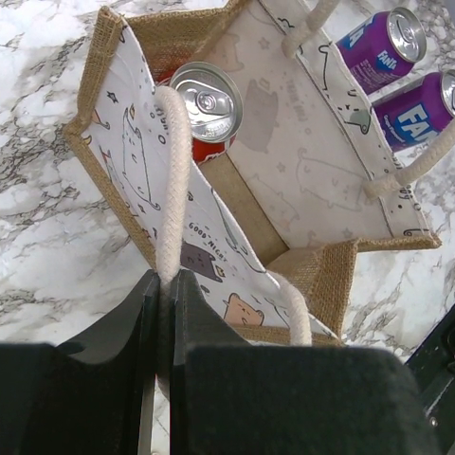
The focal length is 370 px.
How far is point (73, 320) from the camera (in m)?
0.294
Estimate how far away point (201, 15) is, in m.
0.199
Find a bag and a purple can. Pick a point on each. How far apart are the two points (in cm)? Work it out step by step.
Bag: pixel (310, 180), depth ~ 30.7 cm
Purple can: pixel (382, 49), depth ~ 33.5 cm
Difference across the image ~ 14.5 cm
Depth difference = 33.5 - 30.7 = 2.8 cm
Distance = sqrt(difference across the image**2 + depth difference**2) = sqrt(14.5**2 + 2.8**2) = 14.8 cm
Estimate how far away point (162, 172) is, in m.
0.217
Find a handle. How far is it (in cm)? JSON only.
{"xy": [388, 184], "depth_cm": 24.1}
